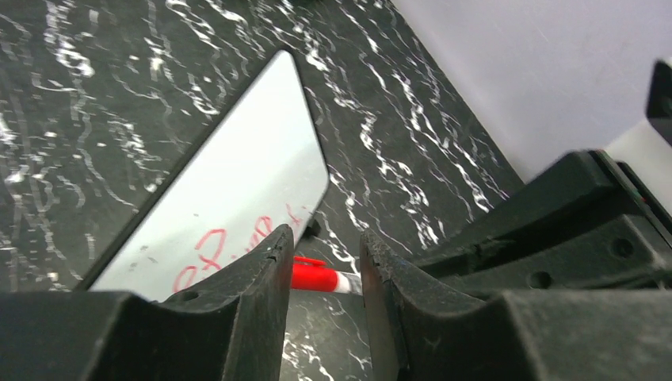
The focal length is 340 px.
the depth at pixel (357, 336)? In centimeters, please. 42.7 cm, roughly.
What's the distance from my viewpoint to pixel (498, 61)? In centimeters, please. About 59.0 cm.
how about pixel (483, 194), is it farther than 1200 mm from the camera no
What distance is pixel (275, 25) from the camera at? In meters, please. Its depth is about 0.531 m.
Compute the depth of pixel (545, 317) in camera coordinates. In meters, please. Looks like 0.032 m.
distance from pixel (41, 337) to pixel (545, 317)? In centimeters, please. It comes to 4.6 cm.
